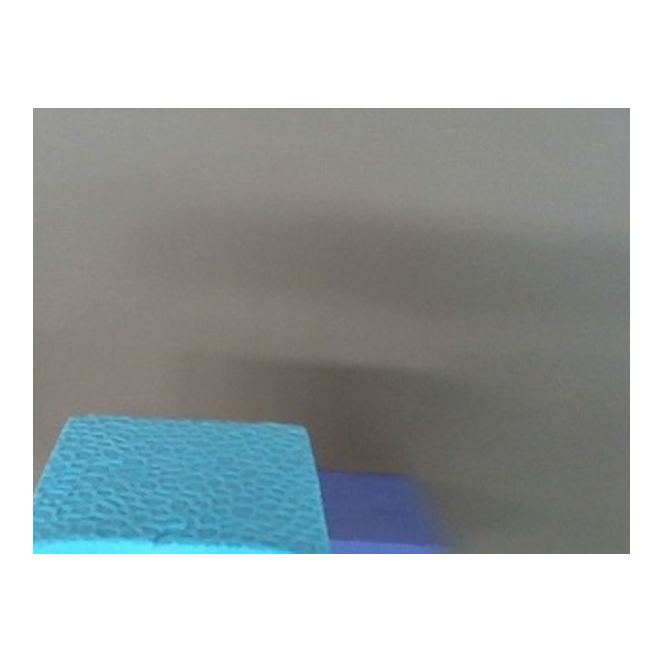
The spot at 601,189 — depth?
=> From where the picture was taken, the spot at 601,189 is about 32.7 cm away.
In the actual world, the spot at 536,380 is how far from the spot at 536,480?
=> The spot at 536,480 lies at a distance from the spot at 536,380 of about 5.3 cm.
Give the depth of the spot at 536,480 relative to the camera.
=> From the lens, the spot at 536,480 is about 36.8 cm away.
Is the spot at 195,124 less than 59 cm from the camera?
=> Yes
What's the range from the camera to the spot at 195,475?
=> Along the camera's viewing axis, the spot at 195,475 is 15.2 cm out.
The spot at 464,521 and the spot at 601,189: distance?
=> In the real scene, the spot at 464,521 and the spot at 601,189 are separated by 16.6 cm, point to point.
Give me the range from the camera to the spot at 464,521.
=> The depth of the spot at 464,521 is 37.0 cm.
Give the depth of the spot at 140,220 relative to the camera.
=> From the lens, the spot at 140,220 is about 30.6 cm away.
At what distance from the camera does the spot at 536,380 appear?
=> The spot at 536,380 is at a depth of 35.1 cm.
